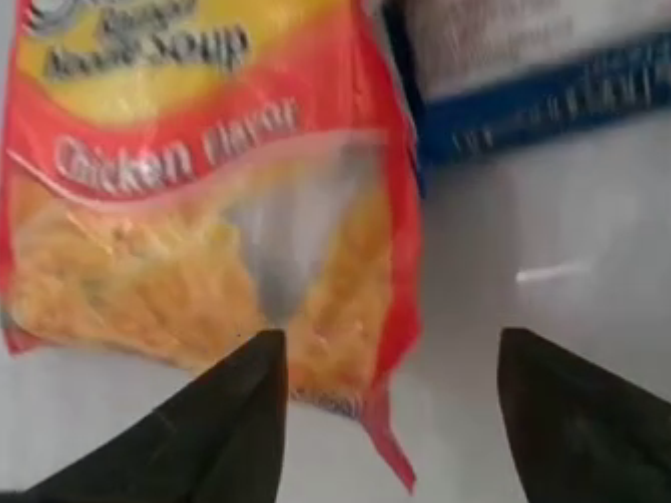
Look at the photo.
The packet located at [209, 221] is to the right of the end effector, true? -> No.
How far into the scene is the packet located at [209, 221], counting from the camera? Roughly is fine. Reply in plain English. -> Looks like 5 in.
